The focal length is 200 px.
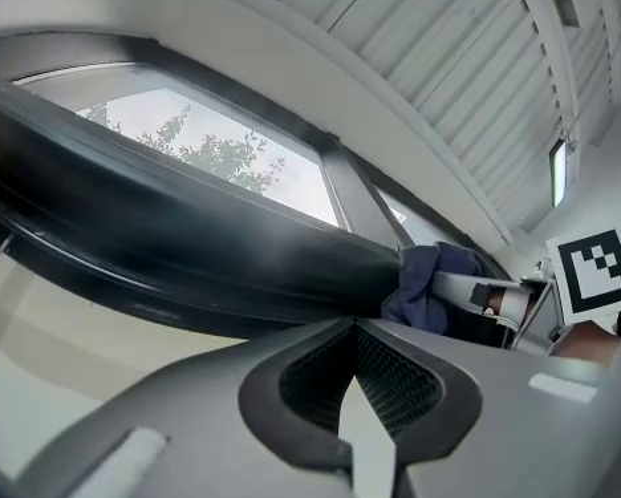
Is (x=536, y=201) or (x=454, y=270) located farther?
(x=536, y=201)

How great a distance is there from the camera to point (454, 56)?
702 millimetres

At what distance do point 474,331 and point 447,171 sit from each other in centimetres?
133.1

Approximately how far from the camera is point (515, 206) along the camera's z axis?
65.96 inches

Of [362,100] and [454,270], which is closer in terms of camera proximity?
[454,270]

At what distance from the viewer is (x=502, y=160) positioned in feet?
4.03

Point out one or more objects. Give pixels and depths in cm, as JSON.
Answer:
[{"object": "cloth", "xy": [427, 282], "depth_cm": 18.2}]

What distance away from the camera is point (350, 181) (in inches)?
21.82

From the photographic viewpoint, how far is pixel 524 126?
955 millimetres

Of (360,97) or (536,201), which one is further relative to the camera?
(536,201)

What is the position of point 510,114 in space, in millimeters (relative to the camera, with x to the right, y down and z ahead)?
(1599, -1088, 910)

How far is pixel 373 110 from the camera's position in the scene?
0.80 meters

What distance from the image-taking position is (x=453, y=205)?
1.29 meters

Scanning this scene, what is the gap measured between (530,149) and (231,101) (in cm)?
256.9

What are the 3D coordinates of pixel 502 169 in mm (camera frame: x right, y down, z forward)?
(1847, -752, 1305)

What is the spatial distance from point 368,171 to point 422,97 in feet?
2.20

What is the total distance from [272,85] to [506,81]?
5.524ft

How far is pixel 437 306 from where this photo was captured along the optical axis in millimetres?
175
